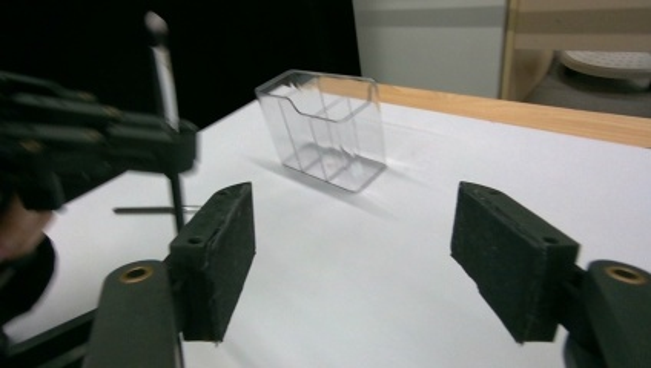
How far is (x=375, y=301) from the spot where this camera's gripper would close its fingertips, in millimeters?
159

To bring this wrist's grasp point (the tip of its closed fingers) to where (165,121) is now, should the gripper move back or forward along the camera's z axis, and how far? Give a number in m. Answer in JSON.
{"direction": "forward", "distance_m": 0.069}

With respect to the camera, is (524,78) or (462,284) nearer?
(462,284)

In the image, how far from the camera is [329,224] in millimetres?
321

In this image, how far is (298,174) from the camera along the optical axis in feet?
1.320

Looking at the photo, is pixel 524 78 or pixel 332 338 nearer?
pixel 332 338

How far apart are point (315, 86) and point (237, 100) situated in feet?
2.543

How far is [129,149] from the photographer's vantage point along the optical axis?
166 millimetres

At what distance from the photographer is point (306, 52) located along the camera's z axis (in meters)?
1.243

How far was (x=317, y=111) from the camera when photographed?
0.378 m

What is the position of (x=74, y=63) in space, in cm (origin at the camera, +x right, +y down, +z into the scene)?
(-56.9, -27.3, 75.3)

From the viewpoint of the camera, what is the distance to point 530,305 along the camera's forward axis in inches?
2.66

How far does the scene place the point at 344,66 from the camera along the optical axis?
1412 millimetres

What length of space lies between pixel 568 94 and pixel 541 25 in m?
0.511

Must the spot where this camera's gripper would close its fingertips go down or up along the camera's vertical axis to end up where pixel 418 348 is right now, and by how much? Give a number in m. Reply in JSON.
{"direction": "down", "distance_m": 0.100}

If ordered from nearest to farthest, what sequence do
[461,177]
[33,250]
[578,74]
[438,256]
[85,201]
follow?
[33,250]
[438,256]
[461,177]
[85,201]
[578,74]

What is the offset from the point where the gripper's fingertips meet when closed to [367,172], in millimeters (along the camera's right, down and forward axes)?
(36, -18, 239)

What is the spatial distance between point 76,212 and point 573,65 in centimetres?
196.6

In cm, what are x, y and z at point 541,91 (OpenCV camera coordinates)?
(104.8, -44.7, 160.4)

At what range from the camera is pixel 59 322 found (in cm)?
29.8

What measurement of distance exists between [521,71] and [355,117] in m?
1.458

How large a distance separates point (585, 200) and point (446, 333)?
0.174 metres

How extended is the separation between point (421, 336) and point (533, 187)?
17.9 centimetres

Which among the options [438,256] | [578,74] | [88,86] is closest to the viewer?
[438,256]

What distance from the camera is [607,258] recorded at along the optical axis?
0.234 m

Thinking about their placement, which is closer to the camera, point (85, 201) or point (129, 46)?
point (85, 201)

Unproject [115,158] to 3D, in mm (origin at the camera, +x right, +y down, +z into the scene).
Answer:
(-105, -12, 167)
